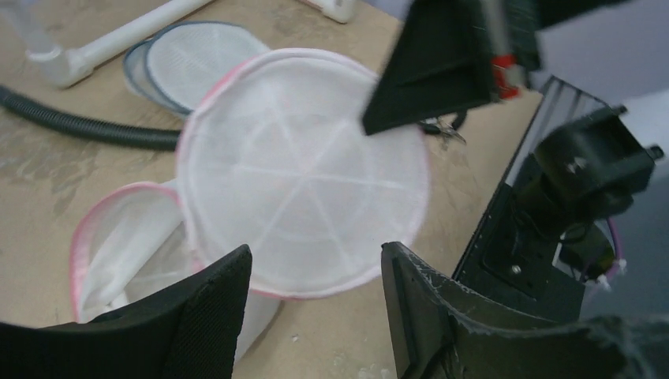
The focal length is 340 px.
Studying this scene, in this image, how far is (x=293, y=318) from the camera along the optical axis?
0.319 m

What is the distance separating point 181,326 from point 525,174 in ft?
1.511

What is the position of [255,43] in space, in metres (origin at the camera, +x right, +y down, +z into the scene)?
(-0.110, -0.194, 0.439)

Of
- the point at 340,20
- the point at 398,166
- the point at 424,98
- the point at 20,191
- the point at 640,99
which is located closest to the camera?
the point at 424,98

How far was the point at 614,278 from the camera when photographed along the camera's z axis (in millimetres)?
381

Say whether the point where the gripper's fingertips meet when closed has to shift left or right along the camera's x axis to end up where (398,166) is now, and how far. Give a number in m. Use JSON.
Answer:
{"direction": "right", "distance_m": 0.045}

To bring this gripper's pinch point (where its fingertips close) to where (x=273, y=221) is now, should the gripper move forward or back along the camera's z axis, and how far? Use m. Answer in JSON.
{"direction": "forward", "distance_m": 0.070}

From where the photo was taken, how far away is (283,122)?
0.217m

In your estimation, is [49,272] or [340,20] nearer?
[49,272]

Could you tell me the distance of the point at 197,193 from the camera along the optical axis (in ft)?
0.665

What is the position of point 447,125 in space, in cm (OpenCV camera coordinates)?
(15.1, -9.5, 47.3)

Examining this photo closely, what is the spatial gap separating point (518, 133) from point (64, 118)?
1.886 ft

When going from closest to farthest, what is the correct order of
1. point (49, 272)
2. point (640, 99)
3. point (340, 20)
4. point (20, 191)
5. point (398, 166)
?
point (398, 166)
point (640, 99)
point (49, 272)
point (20, 191)
point (340, 20)

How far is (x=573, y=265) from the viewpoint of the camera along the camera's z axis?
37.7 centimetres

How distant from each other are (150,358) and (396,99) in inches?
6.79

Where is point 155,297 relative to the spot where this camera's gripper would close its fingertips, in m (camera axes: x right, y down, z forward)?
(-0.041, 0.003, -0.059)

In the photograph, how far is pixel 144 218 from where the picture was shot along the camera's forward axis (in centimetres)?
30.7

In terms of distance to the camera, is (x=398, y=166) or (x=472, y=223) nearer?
(x=398, y=166)

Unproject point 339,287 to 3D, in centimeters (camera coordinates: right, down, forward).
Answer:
(0.0, 6.0, 21.6)

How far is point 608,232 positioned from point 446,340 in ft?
1.513

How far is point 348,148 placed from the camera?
0.221 m

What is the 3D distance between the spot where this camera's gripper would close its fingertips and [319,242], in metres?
0.074

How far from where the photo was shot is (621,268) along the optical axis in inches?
15.12

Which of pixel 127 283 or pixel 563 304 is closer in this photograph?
pixel 127 283

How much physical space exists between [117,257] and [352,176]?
0.748 ft

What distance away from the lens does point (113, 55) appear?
17.68 inches

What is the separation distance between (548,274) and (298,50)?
34.8 centimetres
